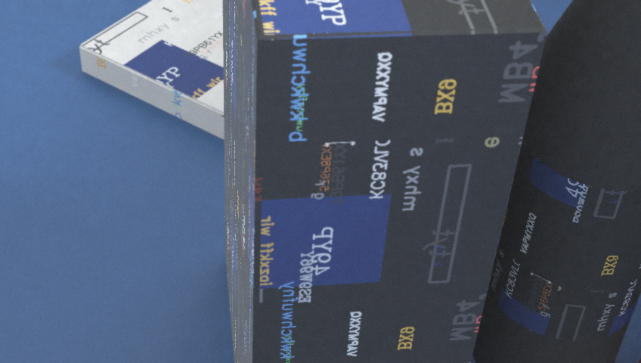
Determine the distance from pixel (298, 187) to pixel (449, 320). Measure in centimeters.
approximately 6.9cm
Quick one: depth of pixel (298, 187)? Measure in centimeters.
approximately 25.1cm
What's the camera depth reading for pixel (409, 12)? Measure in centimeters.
approximately 23.1cm
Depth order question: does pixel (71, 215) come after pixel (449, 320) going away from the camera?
yep
